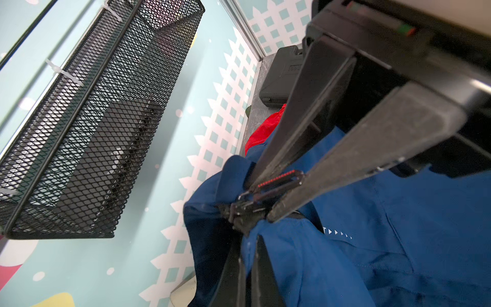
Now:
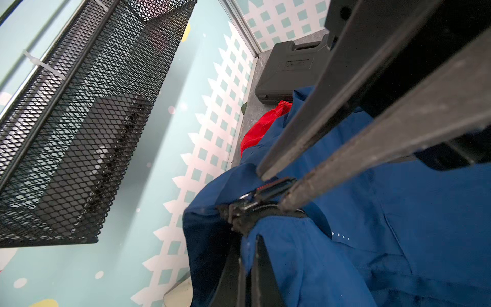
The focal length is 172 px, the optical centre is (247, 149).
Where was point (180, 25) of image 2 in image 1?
[189, 33]
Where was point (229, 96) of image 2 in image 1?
[234, 100]
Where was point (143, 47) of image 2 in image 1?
[153, 54]
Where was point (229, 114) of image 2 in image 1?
[234, 117]
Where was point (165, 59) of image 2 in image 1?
[174, 66]
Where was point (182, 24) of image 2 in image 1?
[191, 32]
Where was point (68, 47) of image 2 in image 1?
[85, 55]
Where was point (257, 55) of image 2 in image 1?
[261, 59]
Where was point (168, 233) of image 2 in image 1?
[175, 233]
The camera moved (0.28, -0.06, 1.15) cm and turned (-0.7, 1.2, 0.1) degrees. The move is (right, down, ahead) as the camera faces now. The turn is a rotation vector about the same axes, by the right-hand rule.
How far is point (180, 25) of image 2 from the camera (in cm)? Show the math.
Same point in image 1: (189, 33)
Lens distortion: small, but non-square pixels can throw off triangulation
Estimated depth ≈ 27.2 cm
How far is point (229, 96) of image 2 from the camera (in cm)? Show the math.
Same point in image 1: (234, 100)
Lens distortion: small
Without the rotation = (234, 100) rotated by (0.7, -1.2, -0.1) degrees = (230, 98)
Disparity in y = 98 − 96 = 2 px, too small to triangulate
Estimated depth ≈ 62.3 cm
